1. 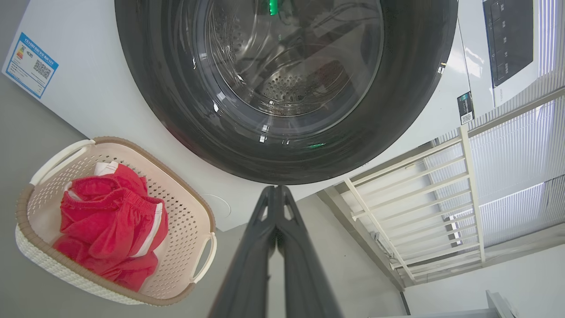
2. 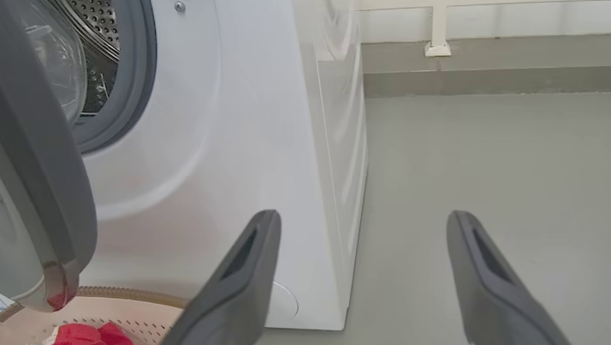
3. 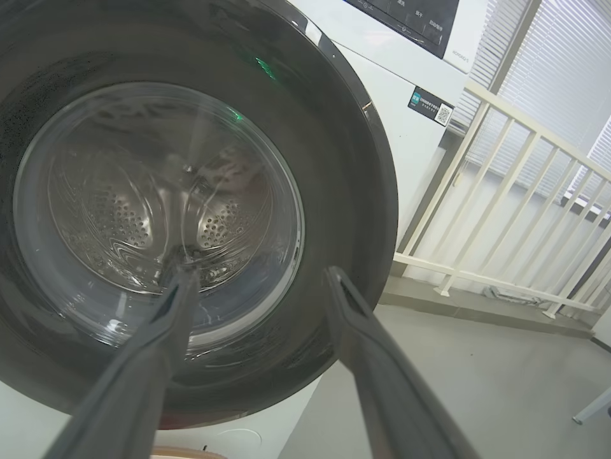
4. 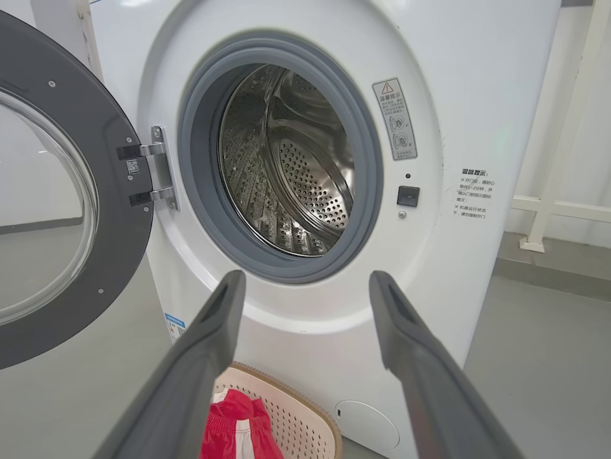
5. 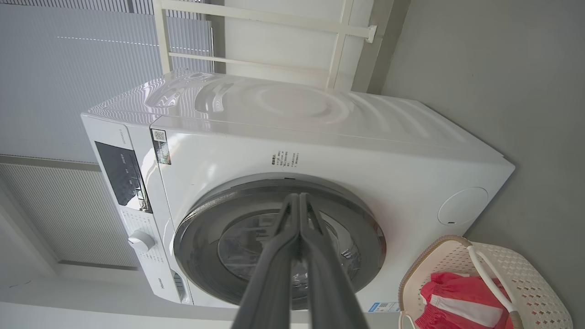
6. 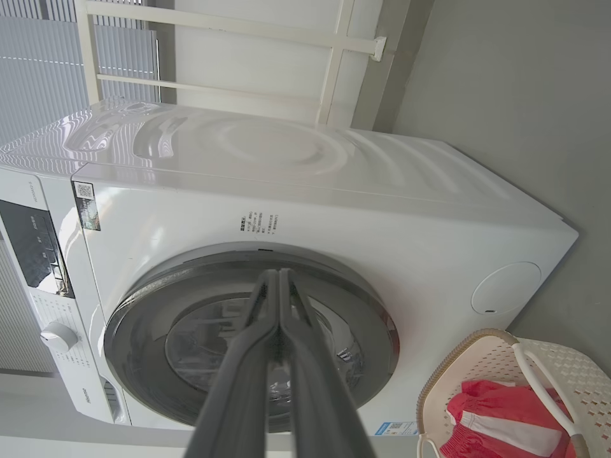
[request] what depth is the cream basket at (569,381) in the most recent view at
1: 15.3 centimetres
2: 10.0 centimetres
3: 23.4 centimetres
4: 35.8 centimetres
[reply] 4
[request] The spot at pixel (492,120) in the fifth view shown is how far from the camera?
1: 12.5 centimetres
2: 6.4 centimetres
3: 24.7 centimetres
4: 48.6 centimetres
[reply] 4
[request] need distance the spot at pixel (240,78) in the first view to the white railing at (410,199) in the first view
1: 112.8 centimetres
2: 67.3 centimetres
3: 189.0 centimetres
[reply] 3
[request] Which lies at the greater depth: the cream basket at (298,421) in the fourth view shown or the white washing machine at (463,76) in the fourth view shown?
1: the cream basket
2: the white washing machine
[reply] 1
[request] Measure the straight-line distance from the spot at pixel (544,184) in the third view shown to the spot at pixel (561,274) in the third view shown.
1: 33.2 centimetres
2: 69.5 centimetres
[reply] 2
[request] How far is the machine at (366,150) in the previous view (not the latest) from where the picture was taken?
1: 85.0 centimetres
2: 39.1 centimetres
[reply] 2
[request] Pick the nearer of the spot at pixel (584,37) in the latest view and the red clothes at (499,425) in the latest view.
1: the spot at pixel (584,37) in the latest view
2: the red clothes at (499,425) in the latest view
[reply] 2
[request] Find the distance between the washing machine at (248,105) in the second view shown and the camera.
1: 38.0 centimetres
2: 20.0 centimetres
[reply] 1
